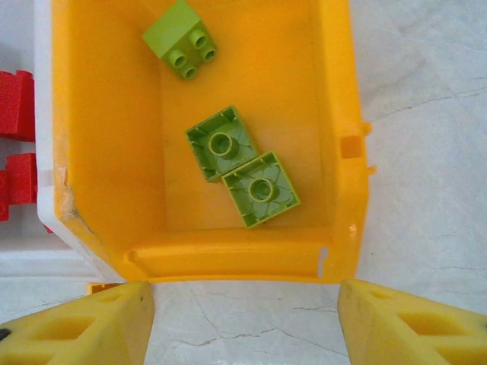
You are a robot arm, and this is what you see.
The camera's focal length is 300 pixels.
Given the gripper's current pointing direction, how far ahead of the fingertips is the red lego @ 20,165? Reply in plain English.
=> 0.103 metres from the fingertips.
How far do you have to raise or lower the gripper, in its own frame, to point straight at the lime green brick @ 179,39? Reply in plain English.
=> Estimate: 0.071 metres up.
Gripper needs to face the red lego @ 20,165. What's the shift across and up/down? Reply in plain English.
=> Jog 0.140 metres left and 0.001 metres up.
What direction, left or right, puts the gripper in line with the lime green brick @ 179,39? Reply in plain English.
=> Left.
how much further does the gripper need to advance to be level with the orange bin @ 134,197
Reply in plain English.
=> About 0.071 metres, forward only.
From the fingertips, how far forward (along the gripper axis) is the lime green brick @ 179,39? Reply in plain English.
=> Roughly 0.113 metres ahead of the tips.
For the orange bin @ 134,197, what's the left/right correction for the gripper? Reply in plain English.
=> Something like 0.058 metres left.
